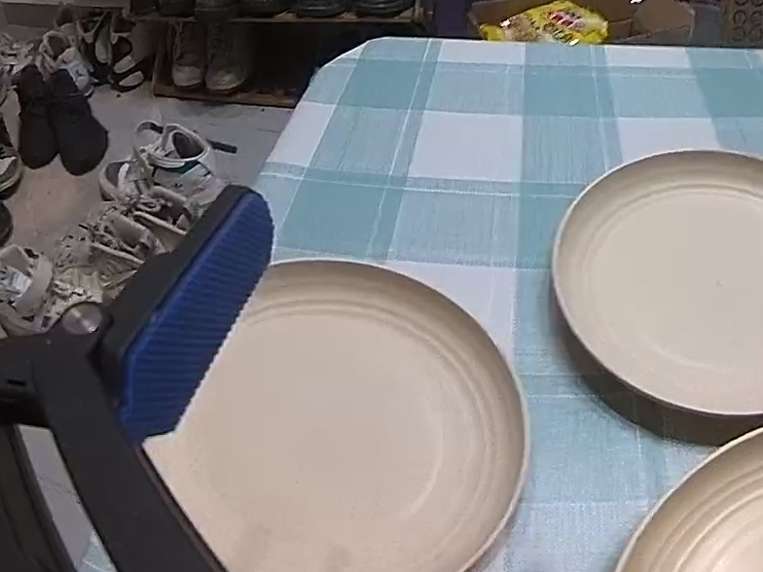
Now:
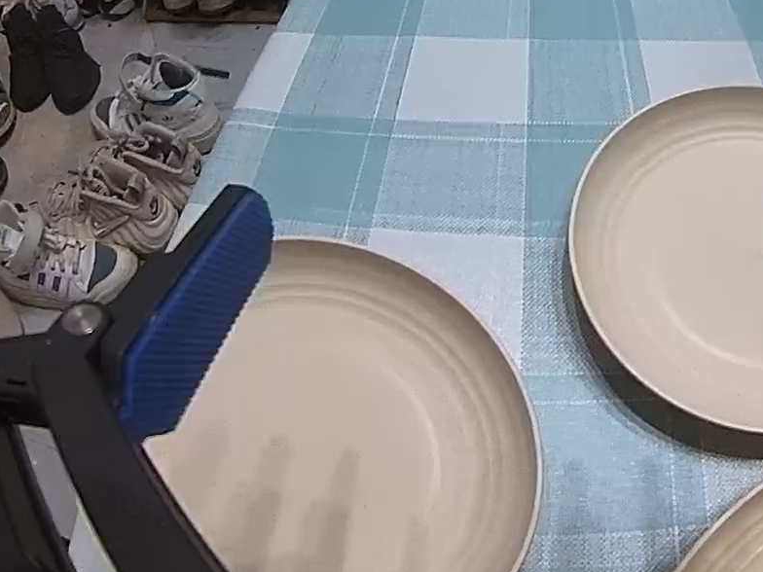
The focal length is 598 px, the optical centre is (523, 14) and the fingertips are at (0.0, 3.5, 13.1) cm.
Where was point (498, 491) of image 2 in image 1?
[492, 465]
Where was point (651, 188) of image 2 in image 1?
[624, 229]
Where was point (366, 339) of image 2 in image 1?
[379, 343]
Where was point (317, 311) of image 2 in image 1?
[330, 322]
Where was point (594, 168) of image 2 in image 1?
[574, 212]
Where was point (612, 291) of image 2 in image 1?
[589, 308]
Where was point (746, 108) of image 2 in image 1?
[709, 168]
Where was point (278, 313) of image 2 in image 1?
[291, 326]
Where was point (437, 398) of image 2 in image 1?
[439, 394]
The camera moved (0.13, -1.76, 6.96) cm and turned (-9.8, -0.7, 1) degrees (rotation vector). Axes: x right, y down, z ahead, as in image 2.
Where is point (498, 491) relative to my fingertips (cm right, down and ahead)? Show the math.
In image 1: (492, 465)
Lens distortion: too large to triangulate
Depth by eye ≈ 17.0 cm
Right of the camera ≈ -0.9 cm
Down from the camera ≈ 17.8 cm
From the fingertips = (right, down, depth) - fingertips = (-0.9, 17.8, 17.0) - (0.0, 3.5, 13.1) = (-0.9, 14.3, 3.9) cm
If I closed now, would that point be between the fingertips? no
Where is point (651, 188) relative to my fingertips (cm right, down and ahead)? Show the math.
In image 1: (624, 229)
Lens distortion: too large to triangulate
Depth by eye ≈ 28.6 cm
Right of the camera ≈ 6.4 cm
Down from the camera ≈ 8.7 cm
From the fingertips = (right, down, depth) - fingertips = (6.4, 8.7, 28.6) - (0.0, 3.5, 13.1) = (6.4, 5.2, 15.5) cm
If I closed now, would that point be between the fingertips? no
